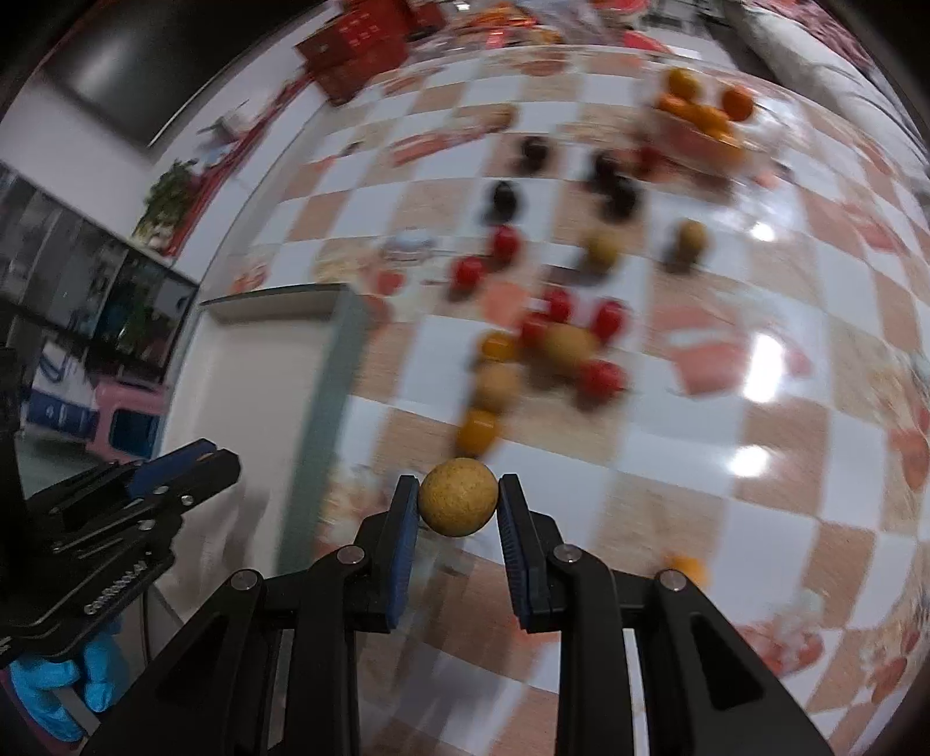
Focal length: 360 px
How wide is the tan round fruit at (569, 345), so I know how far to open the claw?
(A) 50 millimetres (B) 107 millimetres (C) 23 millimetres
C

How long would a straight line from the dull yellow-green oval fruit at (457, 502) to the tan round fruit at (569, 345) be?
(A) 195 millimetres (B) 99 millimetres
B

